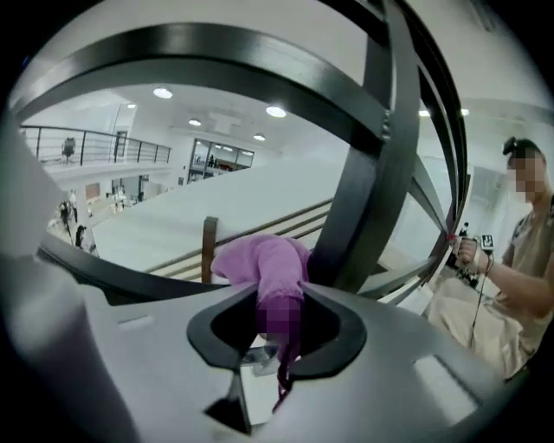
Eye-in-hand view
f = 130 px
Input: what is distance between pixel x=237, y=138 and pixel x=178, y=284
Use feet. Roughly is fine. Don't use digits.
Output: twenty-four feet
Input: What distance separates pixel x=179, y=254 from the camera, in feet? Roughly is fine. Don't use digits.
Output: five feet
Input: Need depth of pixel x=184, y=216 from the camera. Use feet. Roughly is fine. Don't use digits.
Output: four feet
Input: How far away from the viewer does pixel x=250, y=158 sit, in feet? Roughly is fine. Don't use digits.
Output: twenty-three feet
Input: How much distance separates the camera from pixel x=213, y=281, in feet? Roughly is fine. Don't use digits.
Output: five feet
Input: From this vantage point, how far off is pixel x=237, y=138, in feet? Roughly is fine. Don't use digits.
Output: nineteen feet
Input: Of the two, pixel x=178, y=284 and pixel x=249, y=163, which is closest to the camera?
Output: pixel x=178, y=284
